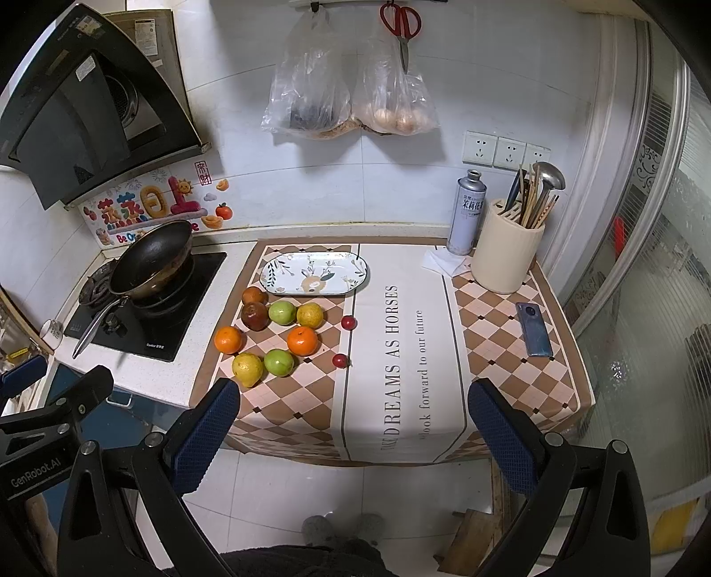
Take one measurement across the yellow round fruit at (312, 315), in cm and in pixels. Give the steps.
Real size ≈ 5.8 cm
Opposite edges: (296, 315), (323, 315)
Apparent size = 323 - 296 = 27 px
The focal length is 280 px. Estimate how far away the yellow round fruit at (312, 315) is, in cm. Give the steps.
Depth = focal length × real size / apparent size = 280 × 5.8 / 27 = 60.1 cm
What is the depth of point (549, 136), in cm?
50.2
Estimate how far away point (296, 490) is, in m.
0.978
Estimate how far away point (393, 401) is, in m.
0.481
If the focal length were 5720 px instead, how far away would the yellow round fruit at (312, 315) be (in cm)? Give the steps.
Depth = focal length × real size / apparent size = 5720 × 5.8 / 27 = 1228.7 cm
